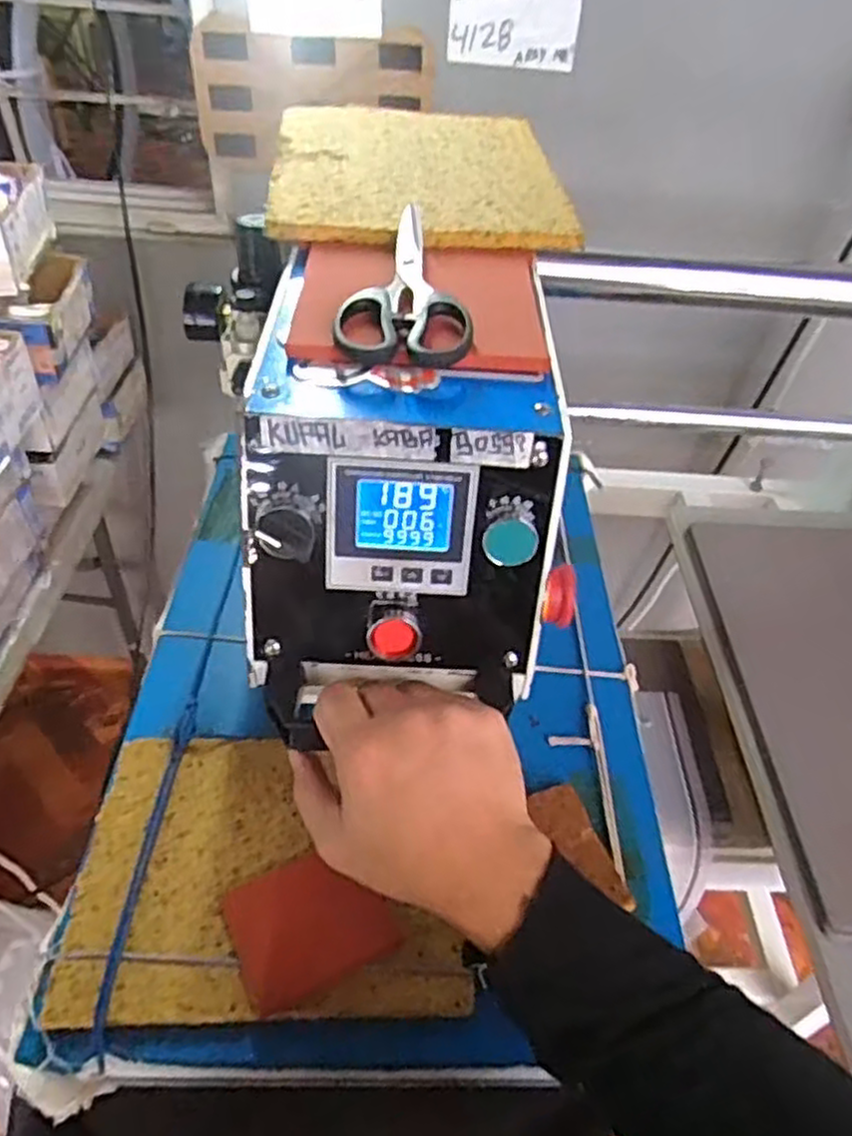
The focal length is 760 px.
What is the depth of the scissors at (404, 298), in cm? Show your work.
Edges: (412, 204), (413, 362)
Real size parallel to the image plane ≈ 8.9 cm
Size in the image = √((413 - 412)² + (362 - 204)²) = 158 px
Distance = focal length × real size / size in the image = 760 × 8.9 / 158 = 42.8 cm
